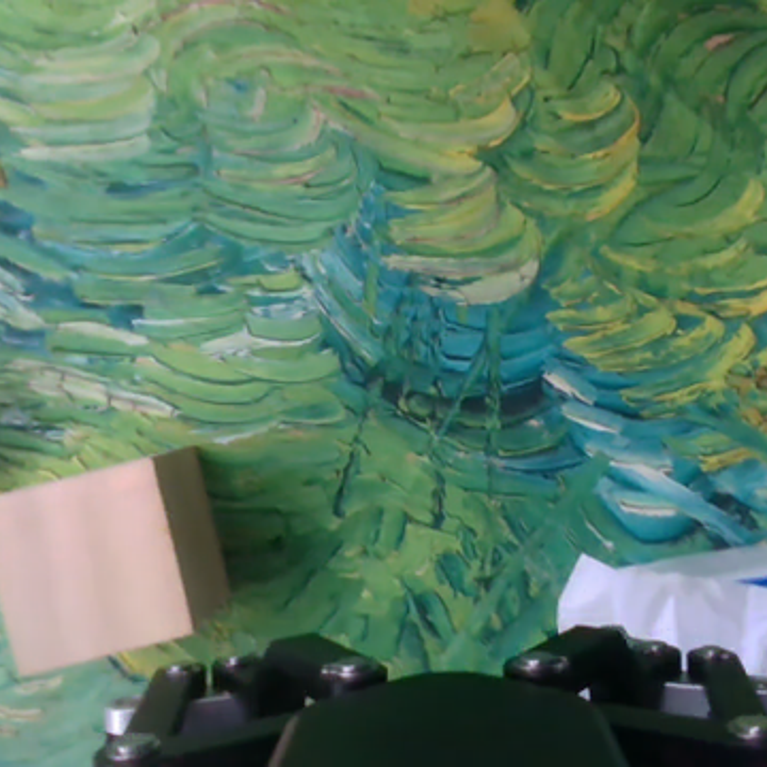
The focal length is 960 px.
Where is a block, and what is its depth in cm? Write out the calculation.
Position in the image: (99, 540)
Edges: (83, 474), (127, 649)
Apparent size = √((127 − 83)² + (649 − 474)²) = 180 px
Physical size ≈ 5.8 cm
Depth = focal length × physical size ÷ apparent size = 960 × 5.8 ÷ 180 = 30.9 cm
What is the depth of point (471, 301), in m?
0.371
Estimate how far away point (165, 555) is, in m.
0.310
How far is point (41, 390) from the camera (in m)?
0.364
